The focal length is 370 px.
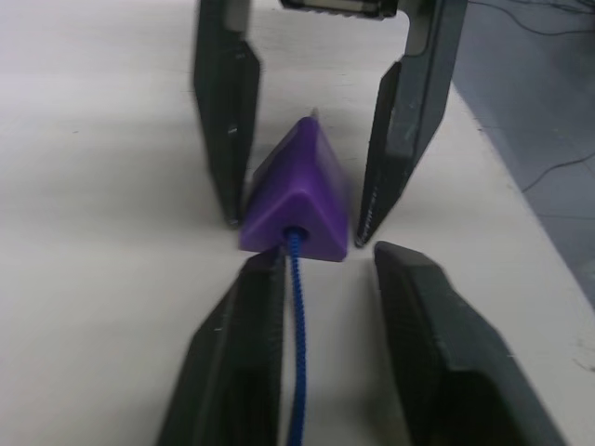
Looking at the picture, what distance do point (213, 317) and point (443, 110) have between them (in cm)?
7.3

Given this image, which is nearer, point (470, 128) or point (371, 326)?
point (371, 326)

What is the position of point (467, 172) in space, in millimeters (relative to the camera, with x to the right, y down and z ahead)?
(64, -19, 138)

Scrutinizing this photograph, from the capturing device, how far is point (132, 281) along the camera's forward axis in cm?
9.7

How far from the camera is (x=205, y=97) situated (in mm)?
97

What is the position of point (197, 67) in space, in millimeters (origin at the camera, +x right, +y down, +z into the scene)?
(-27, -41, 98)

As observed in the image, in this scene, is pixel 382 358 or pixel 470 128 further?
pixel 470 128

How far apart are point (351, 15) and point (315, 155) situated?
4.8 centimetres

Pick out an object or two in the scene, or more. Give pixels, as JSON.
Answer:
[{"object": "lace", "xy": [297, 345]}]

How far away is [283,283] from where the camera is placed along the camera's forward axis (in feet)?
0.28

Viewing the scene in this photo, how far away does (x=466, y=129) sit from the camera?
6.09 inches

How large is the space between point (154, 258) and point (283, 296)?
0.04m

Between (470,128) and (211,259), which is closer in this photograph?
(211,259)

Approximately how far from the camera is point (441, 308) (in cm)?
6.5

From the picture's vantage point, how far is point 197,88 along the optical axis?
3.87 inches

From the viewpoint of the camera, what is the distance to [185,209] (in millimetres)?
113

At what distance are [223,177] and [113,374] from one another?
5.4 centimetres

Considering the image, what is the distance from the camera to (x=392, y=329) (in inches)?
3.09
